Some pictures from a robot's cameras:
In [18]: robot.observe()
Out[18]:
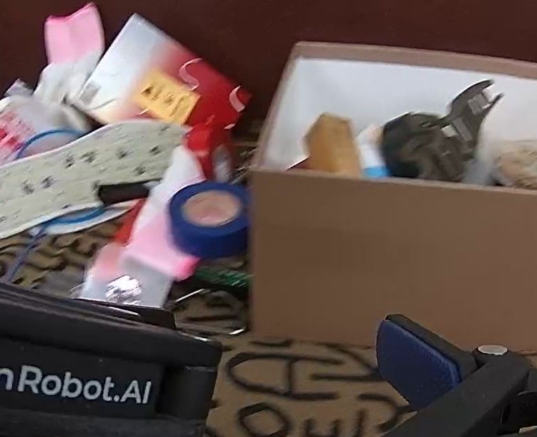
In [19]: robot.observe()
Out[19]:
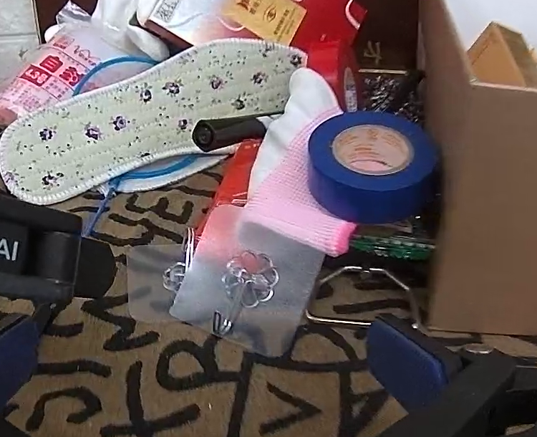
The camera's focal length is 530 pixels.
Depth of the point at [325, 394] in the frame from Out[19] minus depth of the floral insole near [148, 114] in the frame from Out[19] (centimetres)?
About -12.4 cm

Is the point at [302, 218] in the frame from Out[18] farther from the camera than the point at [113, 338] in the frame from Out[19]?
Yes

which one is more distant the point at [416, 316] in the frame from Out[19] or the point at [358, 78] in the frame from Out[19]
The point at [358, 78] in the frame from Out[19]

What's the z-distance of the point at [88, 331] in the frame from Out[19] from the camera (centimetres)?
About 22.0 cm

